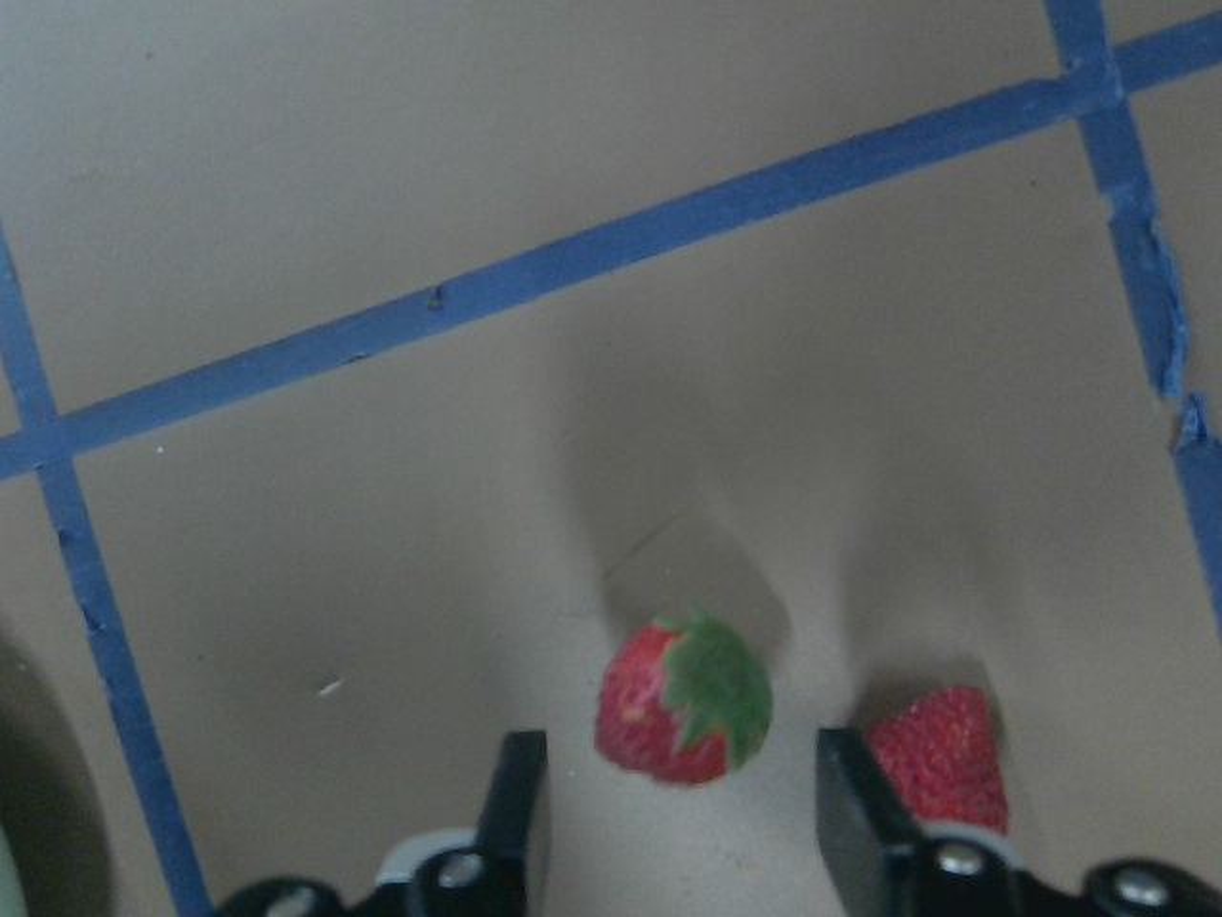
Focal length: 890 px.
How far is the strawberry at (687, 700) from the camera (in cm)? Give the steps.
Physical span ≈ 3.5 cm
Edges: (621, 767), (744, 644)
Span in pixels = √((744 − 621)² + (767 − 644)²) = 174 px
Distance = focal length × physical span ÷ span in pixels = 890 × 3.5 ÷ 174 = 17.9 cm
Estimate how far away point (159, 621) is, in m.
0.203
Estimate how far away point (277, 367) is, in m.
0.196
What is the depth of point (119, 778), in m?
0.206
